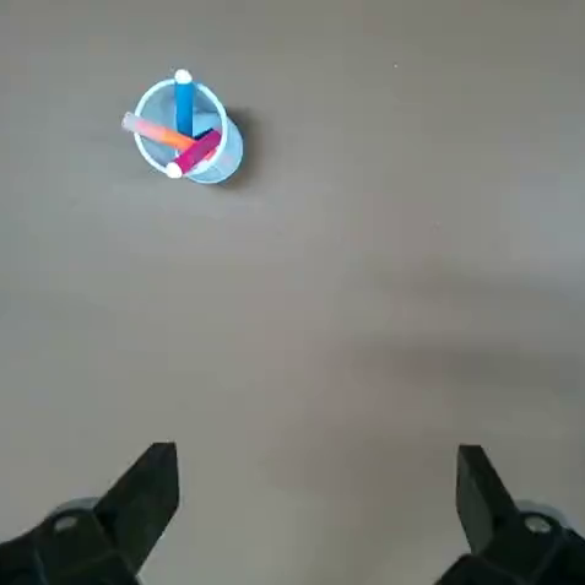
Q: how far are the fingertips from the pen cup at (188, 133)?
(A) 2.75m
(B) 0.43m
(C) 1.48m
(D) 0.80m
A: (B)
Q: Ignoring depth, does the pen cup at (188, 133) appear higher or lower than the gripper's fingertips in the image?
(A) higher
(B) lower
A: (A)
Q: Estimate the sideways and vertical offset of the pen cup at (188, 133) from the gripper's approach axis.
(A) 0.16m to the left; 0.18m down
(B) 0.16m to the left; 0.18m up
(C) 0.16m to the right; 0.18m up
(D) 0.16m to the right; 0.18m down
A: (B)
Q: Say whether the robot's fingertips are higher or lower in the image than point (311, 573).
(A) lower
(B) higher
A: (B)
